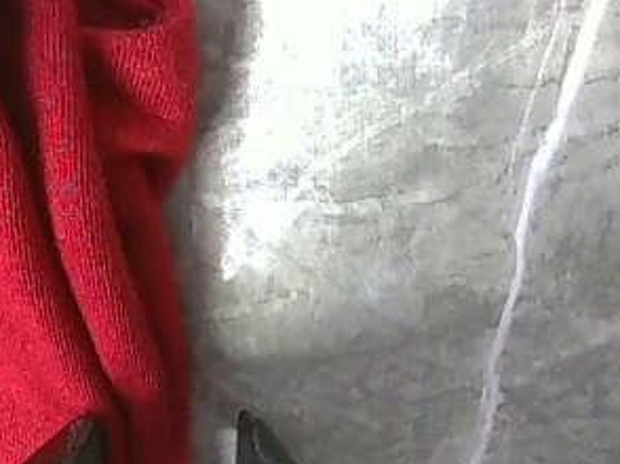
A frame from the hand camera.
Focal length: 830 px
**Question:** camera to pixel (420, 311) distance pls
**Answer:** about 12.9 cm

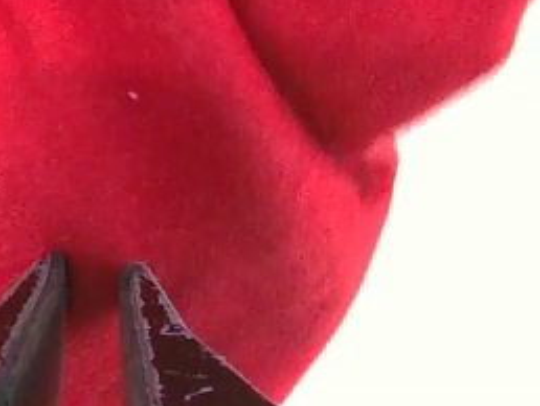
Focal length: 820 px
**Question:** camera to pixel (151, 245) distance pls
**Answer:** about 15.4 cm

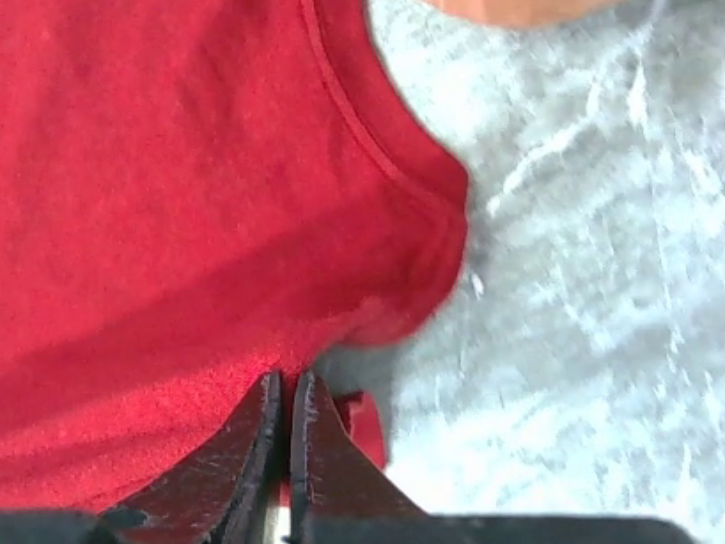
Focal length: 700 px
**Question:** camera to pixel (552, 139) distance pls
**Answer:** about 28.0 cm

